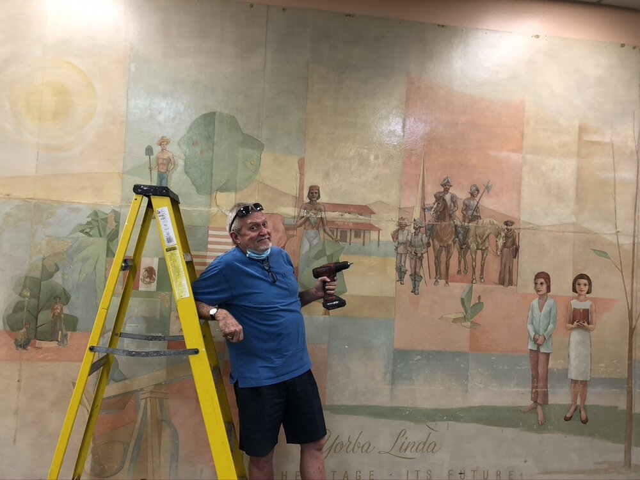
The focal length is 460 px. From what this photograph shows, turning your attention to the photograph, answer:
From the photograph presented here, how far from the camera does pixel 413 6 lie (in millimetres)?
2889

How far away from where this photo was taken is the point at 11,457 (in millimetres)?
2557

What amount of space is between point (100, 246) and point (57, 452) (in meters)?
1.07

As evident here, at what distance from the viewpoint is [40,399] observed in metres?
2.58

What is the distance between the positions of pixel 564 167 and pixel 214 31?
2344 millimetres

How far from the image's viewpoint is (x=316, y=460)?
91.7 inches

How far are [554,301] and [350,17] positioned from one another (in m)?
2.19

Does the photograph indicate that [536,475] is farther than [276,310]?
Yes

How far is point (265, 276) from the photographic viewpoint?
2.26 metres

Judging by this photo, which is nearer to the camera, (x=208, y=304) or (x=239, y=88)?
(x=208, y=304)

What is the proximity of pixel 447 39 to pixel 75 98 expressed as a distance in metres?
2.27

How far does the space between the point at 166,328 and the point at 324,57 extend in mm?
1869

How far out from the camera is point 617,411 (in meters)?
2.95

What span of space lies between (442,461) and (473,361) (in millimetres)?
632

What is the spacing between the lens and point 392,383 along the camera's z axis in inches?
110

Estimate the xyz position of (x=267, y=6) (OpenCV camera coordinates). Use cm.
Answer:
(-32, -141, 278)

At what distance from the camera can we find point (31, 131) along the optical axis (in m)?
2.62

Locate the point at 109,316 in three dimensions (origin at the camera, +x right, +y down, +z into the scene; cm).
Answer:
(-120, 44, 263)

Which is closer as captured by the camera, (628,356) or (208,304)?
(208,304)

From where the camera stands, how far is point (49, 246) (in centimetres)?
261

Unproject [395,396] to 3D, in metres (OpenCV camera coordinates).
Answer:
(0.46, 0.95, 2.80)
